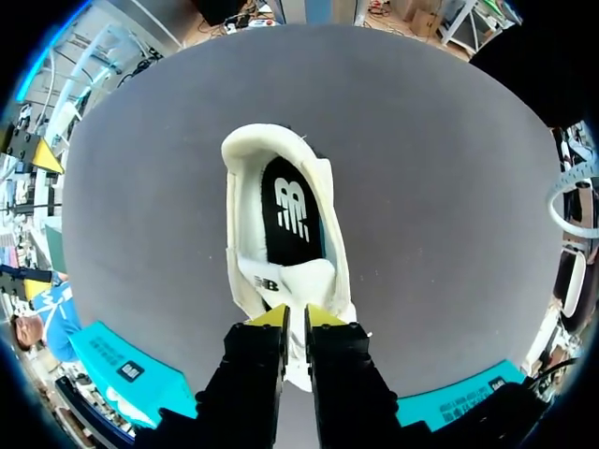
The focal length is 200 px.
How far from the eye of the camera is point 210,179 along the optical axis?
226 millimetres

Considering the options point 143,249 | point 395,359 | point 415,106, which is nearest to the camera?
point 415,106

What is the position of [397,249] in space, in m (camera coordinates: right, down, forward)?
(0.116, 0.023, 0.209)

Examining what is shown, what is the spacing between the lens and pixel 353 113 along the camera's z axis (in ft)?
0.659

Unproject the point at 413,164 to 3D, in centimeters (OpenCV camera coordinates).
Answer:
(13.8, -7.8, 19.8)

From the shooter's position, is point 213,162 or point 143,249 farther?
point 143,249

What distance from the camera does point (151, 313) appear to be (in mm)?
261

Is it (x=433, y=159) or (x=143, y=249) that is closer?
(x=433, y=159)

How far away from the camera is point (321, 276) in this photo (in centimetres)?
11.9

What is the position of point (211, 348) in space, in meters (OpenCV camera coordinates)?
(-0.134, 0.187, 0.249)

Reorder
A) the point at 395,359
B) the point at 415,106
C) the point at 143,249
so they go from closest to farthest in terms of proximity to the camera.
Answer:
the point at 415,106 → the point at 395,359 → the point at 143,249

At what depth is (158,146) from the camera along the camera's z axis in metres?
0.233

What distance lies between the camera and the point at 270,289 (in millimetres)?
134

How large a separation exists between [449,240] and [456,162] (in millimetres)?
106

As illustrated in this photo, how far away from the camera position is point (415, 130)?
0.634 feet

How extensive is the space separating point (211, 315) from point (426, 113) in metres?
0.407

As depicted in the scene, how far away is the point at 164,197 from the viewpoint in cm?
23.7

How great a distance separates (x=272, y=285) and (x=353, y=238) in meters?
0.117

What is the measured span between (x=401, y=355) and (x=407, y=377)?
6.4 cm

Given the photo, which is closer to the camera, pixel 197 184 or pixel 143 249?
pixel 197 184

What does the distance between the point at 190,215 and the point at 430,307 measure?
34.5 cm

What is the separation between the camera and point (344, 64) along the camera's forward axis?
19.4 cm

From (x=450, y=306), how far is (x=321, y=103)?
32.4 cm
